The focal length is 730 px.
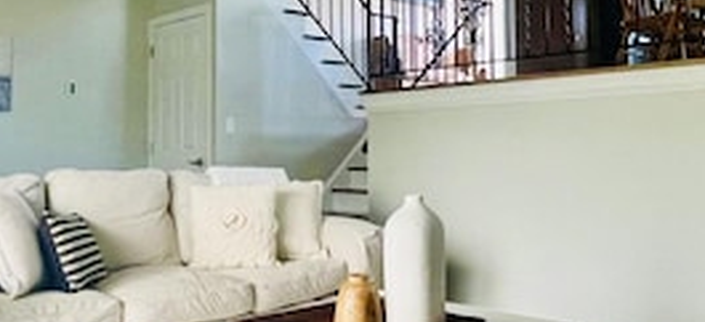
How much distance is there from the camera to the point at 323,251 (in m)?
3.43

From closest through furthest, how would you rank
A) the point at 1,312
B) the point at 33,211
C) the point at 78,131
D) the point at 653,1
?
1. the point at 1,312
2. the point at 33,211
3. the point at 653,1
4. the point at 78,131

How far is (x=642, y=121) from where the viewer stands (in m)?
3.64

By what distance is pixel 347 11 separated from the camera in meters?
6.46

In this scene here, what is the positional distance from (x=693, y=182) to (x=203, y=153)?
334cm

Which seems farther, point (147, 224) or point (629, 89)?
point (629, 89)

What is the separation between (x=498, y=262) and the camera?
4.18 metres

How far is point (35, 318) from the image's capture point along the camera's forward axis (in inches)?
89.8

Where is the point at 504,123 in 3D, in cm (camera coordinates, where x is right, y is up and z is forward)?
(85, 21, 417)

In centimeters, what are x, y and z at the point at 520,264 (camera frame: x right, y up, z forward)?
(93, -58, 408)

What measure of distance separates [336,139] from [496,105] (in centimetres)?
213

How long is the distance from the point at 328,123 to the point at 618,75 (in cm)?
283

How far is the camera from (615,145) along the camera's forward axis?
12.2 ft

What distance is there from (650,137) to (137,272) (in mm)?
2493

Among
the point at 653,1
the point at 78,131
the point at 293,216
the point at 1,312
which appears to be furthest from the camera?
the point at 78,131

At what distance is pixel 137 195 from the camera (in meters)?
3.10

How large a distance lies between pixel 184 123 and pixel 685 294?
3.67 meters

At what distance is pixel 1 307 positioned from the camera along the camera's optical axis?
227cm

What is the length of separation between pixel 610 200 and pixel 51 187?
266 cm

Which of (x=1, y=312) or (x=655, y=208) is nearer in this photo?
(x=1, y=312)

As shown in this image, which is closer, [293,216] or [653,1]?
[293,216]

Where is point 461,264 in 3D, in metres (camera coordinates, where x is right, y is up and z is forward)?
(0.65, -0.63, 4.37)

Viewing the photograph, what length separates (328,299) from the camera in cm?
317
